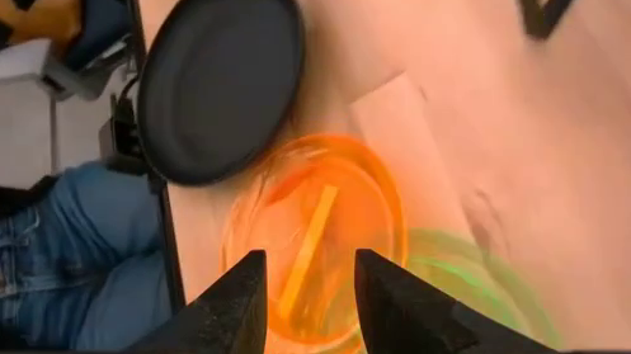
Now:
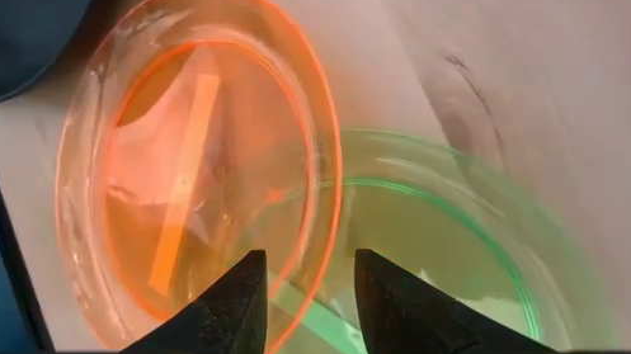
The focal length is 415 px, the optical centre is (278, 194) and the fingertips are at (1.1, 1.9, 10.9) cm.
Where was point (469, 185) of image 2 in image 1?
[488, 271]
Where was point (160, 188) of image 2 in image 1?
[290, 253]
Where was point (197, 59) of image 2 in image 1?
[324, 176]
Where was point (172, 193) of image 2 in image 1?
[297, 257]
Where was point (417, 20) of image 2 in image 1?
[460, 170]
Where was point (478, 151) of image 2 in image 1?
[493, 249]
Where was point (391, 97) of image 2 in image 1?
[442, 212]
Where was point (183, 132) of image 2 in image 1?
[310, 219]
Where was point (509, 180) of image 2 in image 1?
[512, 270]
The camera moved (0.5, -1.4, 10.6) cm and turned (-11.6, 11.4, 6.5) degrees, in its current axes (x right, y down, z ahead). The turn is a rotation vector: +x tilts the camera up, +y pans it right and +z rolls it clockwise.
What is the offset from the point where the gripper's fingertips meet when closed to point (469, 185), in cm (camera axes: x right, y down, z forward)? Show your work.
Same point in image 1: (488, 271)
Lens distortion: small
Corrected for the turn = (488, 271) rotated by (11.6, -11.4, -6.5) degrees = (393, 166)
Parallax in x = 393 - 469 = -76 px
Pixels from centre = 393 - 278 = 115 px
Depth = (focal length * move right - pixels from centre * move ahead) / parallax = (415 * 0.5 - 115 * 10.6) / (-76) = (207.5 - 1219) / (-76) = -1011.5 / (-76) = 13.3 cm
Right of the camera = (x - centre x) * depth / focal length = (469 - 278) * 13.3 / 415 = 6.1 cm
Down from the camera = (y - centre y) * depth / focal length = (185 - 194) * 13.3 / 415 = -0.3 cm
From the fingertips = (right, down, depth) - fingertips = (6.1, -0.3, 13.3) - (1.1, 1.9, 10.9) = (5.0, -2.2, 2.4) cm
If I closed now, would that point be between the fingertips? no
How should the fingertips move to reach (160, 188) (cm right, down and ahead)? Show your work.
Same point in image 1: (290, 253)
Lens distortion: small
Corrected for the turn = (290, 253) rotated by (11.6, -11.4, -6.5) degrees = (209, 172)
Parallax in x = 209 - 160 = 49 px
Pixels from centre = 209 - 278 = -69 px
Depth = (focal length * move right - pixels from centre * move ahead) / parallax = (415 * 0.5 - (-69) * 10.6) / 49 = (207.5 - (-731.4)) / 49 = 938.9 / 49 = 19.2 cm
Right of the camera = (x - centre x) * depth / focal length = (160 - 278) * 19.2 / 415 = -5.5 cm
Down from the camera = (y - centre y) * depth / focal length = (188 - 194) * 19.2 / 415 = -0.3 cm
From the fingertips = (right, down, depth) - fingertips = (-5.5, -0.3, 19.2) - (1.1, 1.9, 10.9) = (-6.6, -2.2, 8.3) cm
If I closed now, would that point be between the fingertips? no
